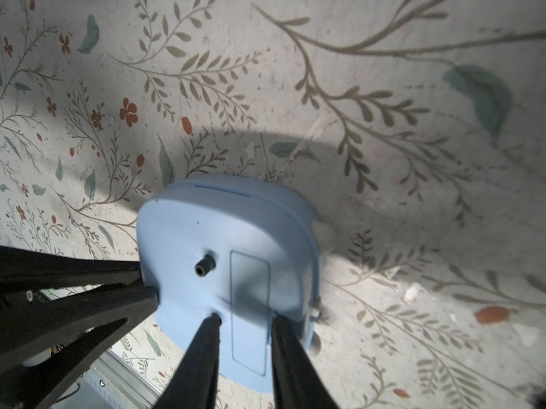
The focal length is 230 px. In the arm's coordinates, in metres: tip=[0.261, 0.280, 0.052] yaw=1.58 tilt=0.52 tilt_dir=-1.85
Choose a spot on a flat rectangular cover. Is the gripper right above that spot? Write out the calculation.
Flat rectangular cover: pixel (250, 299)
Spot straight below the gripper: (254, 319)
Gap right in the image ~ -0.002 m
Gap up in the image ~ 0.010 m
Image right, in the arm's axes = (cos(yaw), sin(yaw)) = (cos(1.58), sin(1.58)) = (-0.009, 1.000)
Image up, in the arm's axes = (-sin(yaw), cos(yaw)) = (-1.000, -0.009)
Move = gap right * image right + gap up * image up = -0.002 * (-0.009, 1.000) + 0.010 * (-1.000, -0.009) = (-0.010, -0.002) m
New position = tip + move = (0.261, 0.280) + (-0.010, -0.002) = (0.251, 0.278) m
Distance to move = sqrt((-0.010)**2 + (-0.002)**2) = 0.010 m
Lined up (within 0.02 m)? 0.010 < 0.02, so yes
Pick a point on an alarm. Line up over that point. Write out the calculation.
Alarm: pixel (229, 238)
Spot straight below the gripper: (254, 319)
Gap right in the image ~ -0.011 m
Gap up in the image ~ 0.034 m
Image right, in the arm's axes = (cos(yaw), sin(yaw)) = (cos(1.58), sin(1.58)) = (-0.009, 1.000)
Image up, in the arm's axes = (-sin(yaw), cos(yaw)) = (-1.000, -0.009)
Move = gap right * image right + gap up * image up = -0.011 * (-0.009, 1.000) + 0.034 * (-1.000, -0.009) = (-0.034, -0.011) m
New position = tip + move = (0.261, 0.280) + (-0.034, -0.011) = (0.227, 0.269) m
Distance to move = sqrt((-0.034)**2 + (-0.011)**2) = 0.036 m
Lined up before the move (within 0.02 m)? 0.036 >= 0.02, so no
